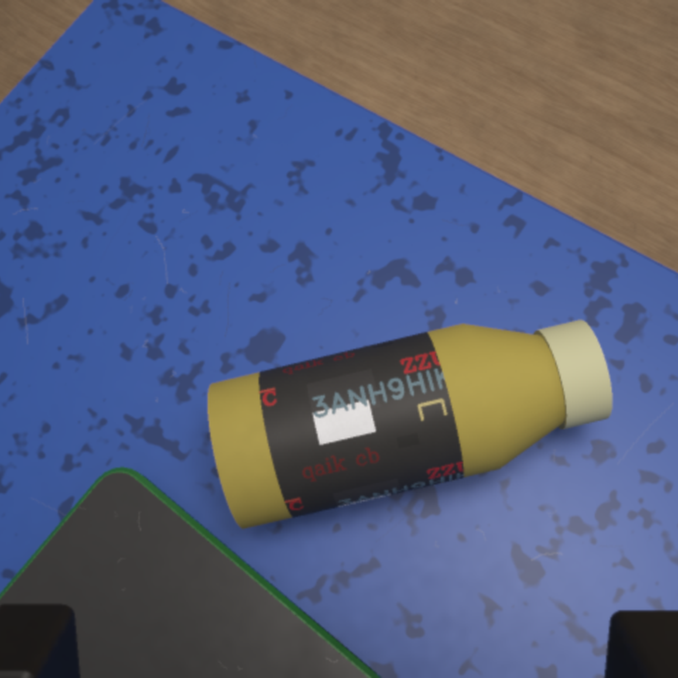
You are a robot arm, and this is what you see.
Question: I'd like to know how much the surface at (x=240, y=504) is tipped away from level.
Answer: 54 degrees

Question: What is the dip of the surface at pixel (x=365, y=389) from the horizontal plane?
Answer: 10 degrees

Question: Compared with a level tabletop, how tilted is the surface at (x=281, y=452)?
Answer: 21 degrees

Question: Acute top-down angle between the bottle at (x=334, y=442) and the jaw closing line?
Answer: 13 degrees

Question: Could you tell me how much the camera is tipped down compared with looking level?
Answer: 70 degrees

